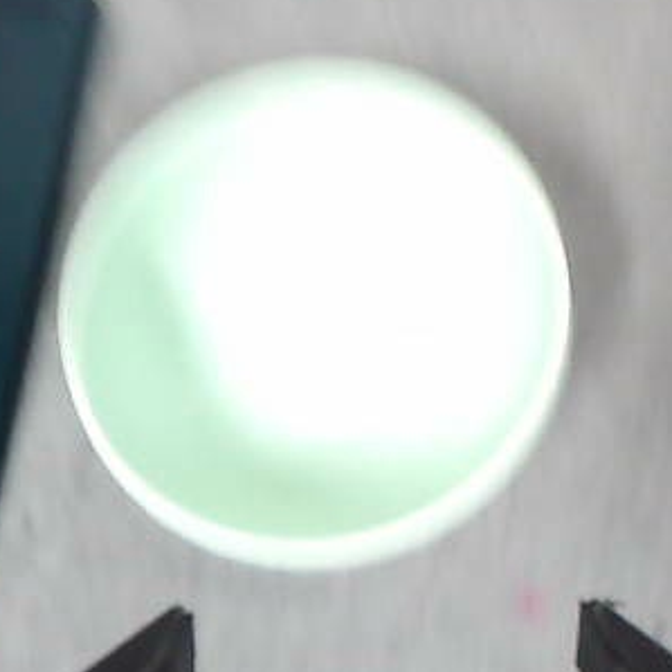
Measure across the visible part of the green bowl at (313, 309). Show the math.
Real size ~ 13.5 cm
Edge pixels: (59, 313), (569, 313)
Size in pixels = 569 - 59 = 510 px
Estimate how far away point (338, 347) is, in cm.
32.2
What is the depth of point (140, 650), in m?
0.111
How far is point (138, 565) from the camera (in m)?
0.314
